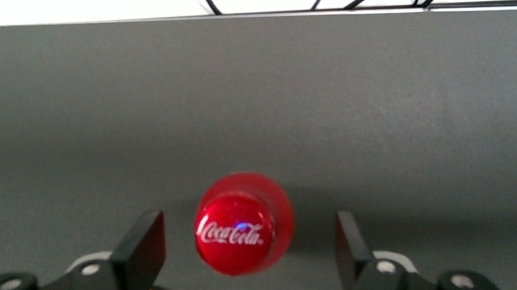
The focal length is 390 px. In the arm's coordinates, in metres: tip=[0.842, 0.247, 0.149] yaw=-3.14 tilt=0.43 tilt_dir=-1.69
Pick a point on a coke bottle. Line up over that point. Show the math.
Coke bottle: pixel (239, 228)
Where the gripper would land: (244, 225)
Offset right in the image ≈ -0.003 m
Offset up in the image ≈ -0.001 m
Image right, in the arm's axes = (cos(yaw), sin(yaw)) = (cos(-3.14), sin(-3.14)) = (-1.000, -0.002)
Image up, in the arm's axes = (-sin(yaw), cos(yaw)) = (0.002, -1.000)
Move = offset right × image right + offset up × image up = -0.003 × (-1.000, -0.002) + (-0.001) × (0.002, -1.000) = (0.003, 0.001) m
New position = tip + move = (0.842, 0.247) + (0.003, 0.001) = (0.845, 0.248) m
Length of the move = √(0.003² + 0.001²) = 0.003 m
Lined up to begin with (within 0.02 m)? 0.003 < 0.02, so yes
